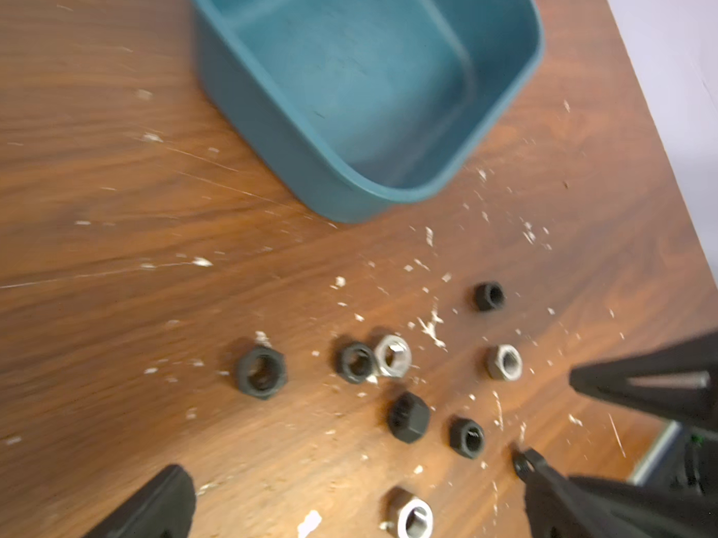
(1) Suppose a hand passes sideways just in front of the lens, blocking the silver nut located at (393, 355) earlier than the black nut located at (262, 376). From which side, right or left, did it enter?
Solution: right
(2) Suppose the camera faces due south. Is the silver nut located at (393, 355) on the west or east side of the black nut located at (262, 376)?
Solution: west
